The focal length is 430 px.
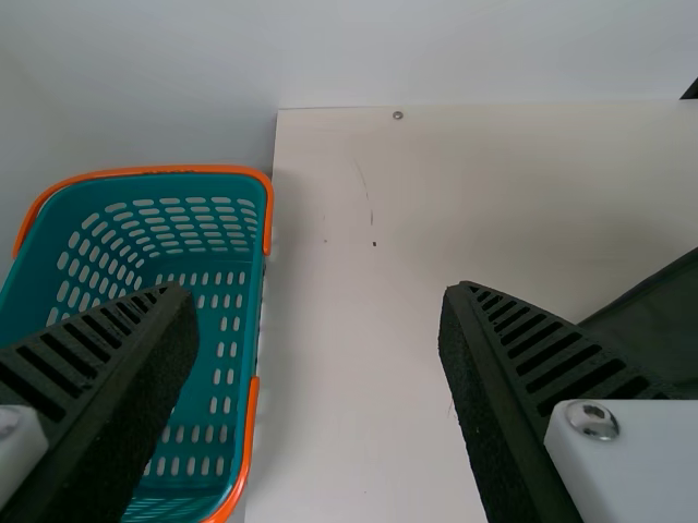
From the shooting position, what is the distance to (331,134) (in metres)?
0.572

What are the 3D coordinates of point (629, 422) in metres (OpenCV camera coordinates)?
(0.043, 0.026, 0.064)

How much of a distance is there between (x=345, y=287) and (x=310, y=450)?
0.169m

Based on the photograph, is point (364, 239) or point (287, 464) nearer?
point (287, 464)

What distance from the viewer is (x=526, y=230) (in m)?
0.500

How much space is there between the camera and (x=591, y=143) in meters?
0.555

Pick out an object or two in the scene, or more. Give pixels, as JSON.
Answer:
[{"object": "teal basket", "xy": [247, 317]}]

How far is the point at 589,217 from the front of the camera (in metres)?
0.505

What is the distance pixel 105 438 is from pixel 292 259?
42.0cm

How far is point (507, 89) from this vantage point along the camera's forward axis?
571 millimetres

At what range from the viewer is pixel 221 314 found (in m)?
0.584

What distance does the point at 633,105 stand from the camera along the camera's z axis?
58.3 cm

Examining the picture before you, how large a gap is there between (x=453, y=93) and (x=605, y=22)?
186 millimetres

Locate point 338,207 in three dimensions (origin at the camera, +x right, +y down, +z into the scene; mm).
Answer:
(-13, -58, 521)

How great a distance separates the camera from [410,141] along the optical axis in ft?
1.850

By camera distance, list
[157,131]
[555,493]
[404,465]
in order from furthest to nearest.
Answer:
1. [157,131]
2. [404,465]
3. [555,493]

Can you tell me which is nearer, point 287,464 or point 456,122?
point 287,464

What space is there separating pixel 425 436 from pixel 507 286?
18.4 centimetres
